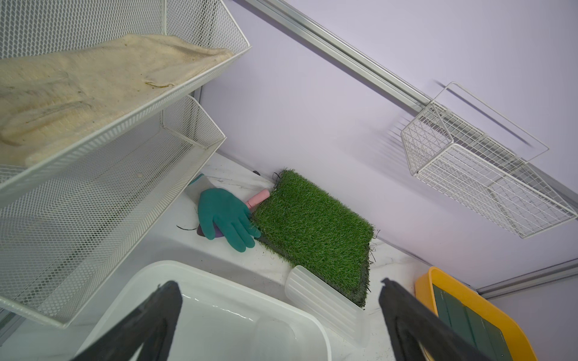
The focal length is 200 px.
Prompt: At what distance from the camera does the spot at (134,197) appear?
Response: ~12.4 inches

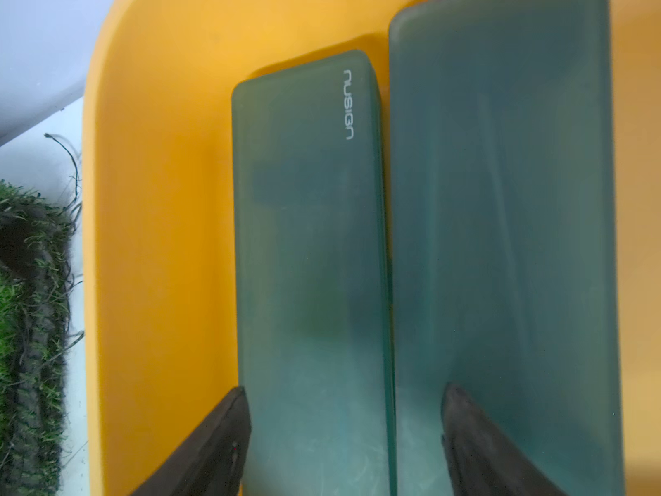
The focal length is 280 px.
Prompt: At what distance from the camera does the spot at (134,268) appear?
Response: ~4.3 inches

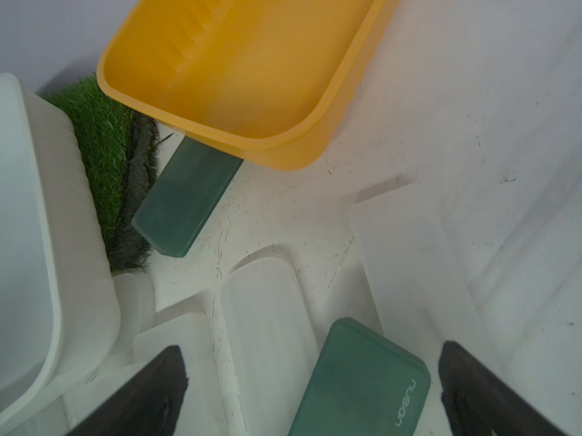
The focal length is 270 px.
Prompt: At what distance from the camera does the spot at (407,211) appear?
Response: ~8.5 inches

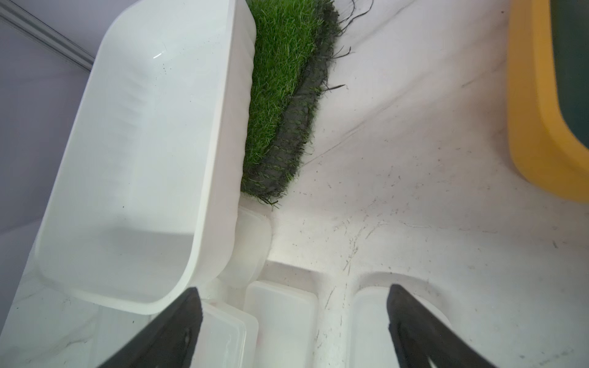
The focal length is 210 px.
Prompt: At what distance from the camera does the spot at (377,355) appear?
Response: ~6.7 inches

